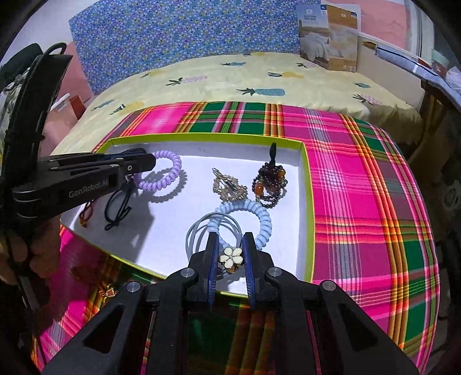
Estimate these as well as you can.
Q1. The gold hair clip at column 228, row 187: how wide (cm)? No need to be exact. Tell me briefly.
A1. Just about 3cm.

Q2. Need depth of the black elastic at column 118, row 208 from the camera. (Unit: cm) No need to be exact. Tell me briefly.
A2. Its depth is about 18cm.

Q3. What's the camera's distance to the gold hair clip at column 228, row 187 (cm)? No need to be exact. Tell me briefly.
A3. It's roughly 18cm from the lens.

